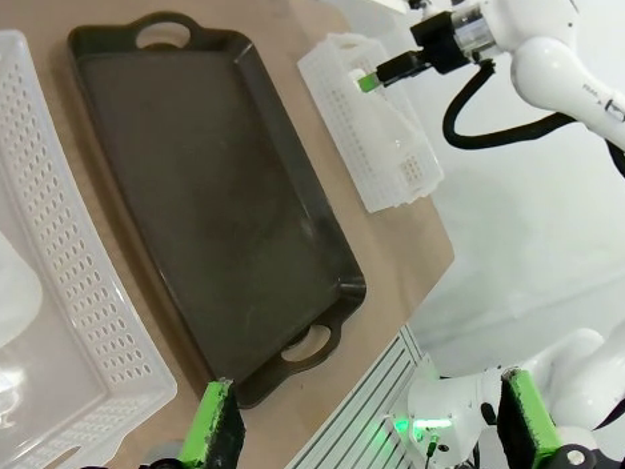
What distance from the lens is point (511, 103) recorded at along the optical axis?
1.43 metres

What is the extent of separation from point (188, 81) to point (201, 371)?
12.53 inches

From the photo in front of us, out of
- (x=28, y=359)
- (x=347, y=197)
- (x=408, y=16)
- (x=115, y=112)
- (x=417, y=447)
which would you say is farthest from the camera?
(x=408, y=16)

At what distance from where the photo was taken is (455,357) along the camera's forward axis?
1.84 metres

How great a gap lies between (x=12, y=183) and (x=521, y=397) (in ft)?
1.22

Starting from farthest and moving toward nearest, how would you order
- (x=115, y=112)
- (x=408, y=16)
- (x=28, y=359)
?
(x=408, y=16) → (x=115, y=112) → (x=28, y=359)

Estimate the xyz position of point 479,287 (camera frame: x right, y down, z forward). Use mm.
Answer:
(611, 193, 1702)

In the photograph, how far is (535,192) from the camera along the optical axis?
1493 millimetres

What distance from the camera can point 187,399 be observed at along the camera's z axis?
398 mm

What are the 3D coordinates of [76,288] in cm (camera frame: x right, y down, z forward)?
(-17.3, 3.8, 32.4)

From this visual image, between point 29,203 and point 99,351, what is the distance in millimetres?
123

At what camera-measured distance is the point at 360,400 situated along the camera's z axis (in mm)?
824

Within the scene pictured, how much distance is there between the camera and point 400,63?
0.68m

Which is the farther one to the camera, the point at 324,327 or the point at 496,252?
the point at 496,252

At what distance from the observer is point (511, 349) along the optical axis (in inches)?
67.15

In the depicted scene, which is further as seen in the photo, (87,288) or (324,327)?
(324,327)

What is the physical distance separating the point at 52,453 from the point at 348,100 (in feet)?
1.98

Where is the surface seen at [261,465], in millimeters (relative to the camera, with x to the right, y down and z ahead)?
(-52, 222, 430)

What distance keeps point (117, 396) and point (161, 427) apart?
0.05 m

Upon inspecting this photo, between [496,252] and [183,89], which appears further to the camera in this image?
[496,252]

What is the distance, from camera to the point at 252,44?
1.967 ft

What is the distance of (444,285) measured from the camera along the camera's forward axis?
1.77 meters

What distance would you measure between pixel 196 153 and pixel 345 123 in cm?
29.4
